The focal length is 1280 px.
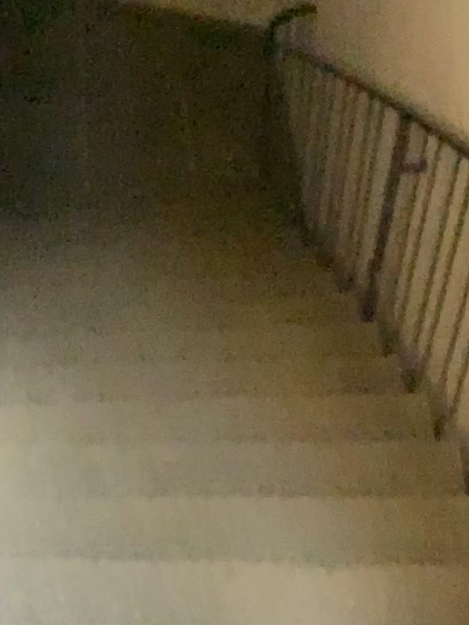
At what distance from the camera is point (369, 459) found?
138 inches

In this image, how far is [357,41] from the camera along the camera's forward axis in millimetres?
5120

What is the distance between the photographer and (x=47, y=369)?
411 cm

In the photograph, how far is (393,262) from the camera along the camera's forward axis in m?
4.34

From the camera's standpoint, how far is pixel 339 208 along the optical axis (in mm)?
5015

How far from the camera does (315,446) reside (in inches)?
140

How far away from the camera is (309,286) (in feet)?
16.3

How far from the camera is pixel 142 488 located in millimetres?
3262

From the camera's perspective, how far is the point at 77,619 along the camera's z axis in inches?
103
